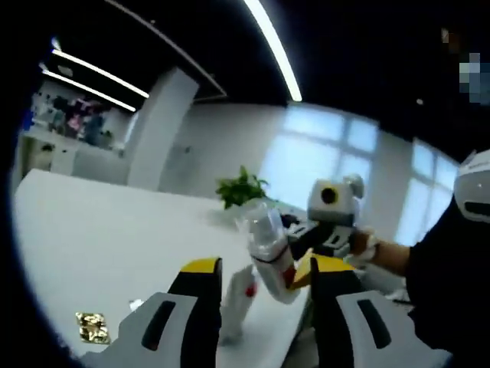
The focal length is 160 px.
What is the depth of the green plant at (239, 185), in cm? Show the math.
True size: about 30.7 cm
Edge pixels: (216, 193), (259, 179)
Size in pixels = sqrt((259 - 216)^2 + (193 - 179)^2) = 45 px
Depth = focal length * true size / size in pixels = 160 * 30.7 / 45 = 109.2 cm
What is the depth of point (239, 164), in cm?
263.1
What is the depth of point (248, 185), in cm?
106.9
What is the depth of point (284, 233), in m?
0.124
